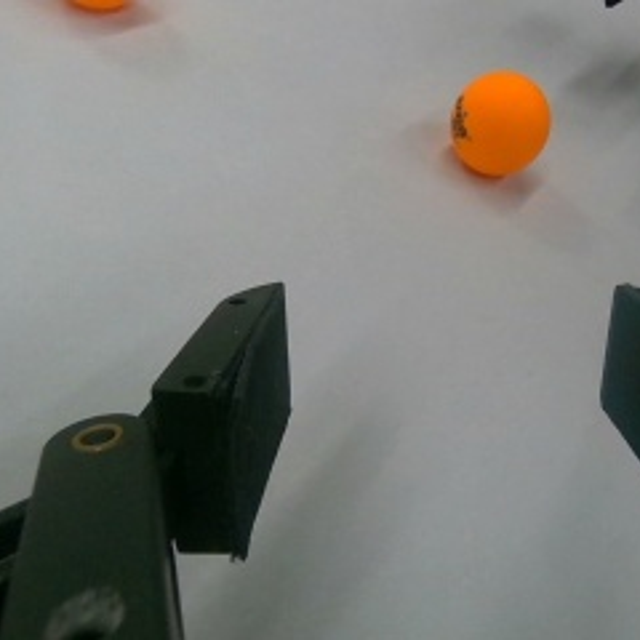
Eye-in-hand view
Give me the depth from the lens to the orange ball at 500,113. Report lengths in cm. 21.9
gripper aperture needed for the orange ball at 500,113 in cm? 3.7
